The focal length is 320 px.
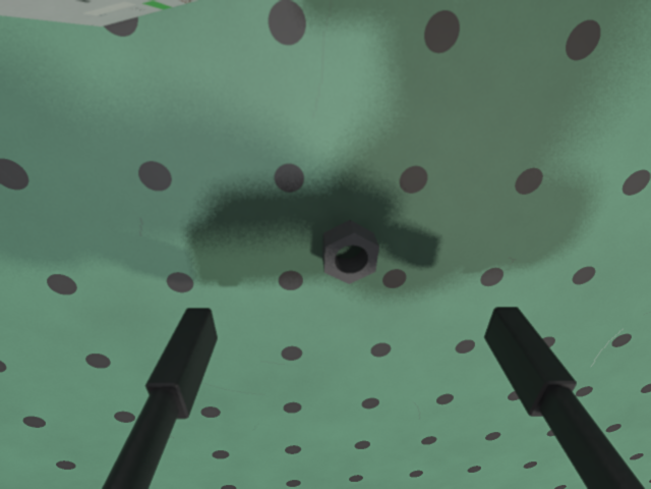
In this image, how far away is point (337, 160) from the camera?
108mm

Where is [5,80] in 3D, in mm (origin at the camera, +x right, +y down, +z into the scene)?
(-87, -45, 88)

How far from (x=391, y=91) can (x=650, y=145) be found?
97 mm

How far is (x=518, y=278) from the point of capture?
0.142 metres

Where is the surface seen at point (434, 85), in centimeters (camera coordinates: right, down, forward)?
(3.3, -4.8, 9.8)

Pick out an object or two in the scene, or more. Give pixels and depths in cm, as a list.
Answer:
- nut (355, 263): 12.4 cm

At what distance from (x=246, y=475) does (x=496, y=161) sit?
0.232 meters

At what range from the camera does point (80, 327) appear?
135 mm

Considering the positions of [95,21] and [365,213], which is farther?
[365,213]

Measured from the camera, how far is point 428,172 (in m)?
0.113

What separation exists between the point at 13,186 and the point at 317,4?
10.9cm

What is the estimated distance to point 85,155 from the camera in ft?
0.328

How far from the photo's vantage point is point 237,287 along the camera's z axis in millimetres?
131

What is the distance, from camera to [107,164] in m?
0.102

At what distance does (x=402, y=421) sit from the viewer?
19.3 centimetres

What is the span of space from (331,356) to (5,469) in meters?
0.199

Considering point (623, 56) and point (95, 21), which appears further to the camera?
point (623, 56)

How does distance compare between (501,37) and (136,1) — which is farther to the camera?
(501,37)
